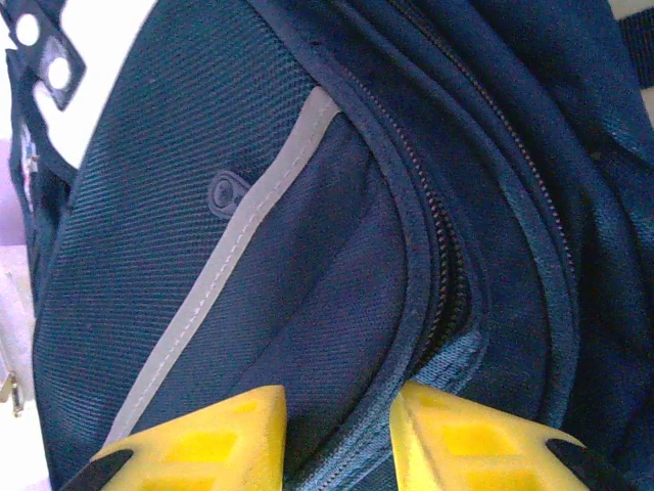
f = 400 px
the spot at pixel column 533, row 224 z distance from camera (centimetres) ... 9
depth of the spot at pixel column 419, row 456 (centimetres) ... 6
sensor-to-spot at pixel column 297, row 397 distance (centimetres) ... 9
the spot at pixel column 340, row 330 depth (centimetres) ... 9
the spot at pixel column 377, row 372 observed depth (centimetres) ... 8
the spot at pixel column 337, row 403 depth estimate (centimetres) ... 8
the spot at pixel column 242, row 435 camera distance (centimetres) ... 7
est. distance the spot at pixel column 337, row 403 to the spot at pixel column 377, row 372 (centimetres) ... 1
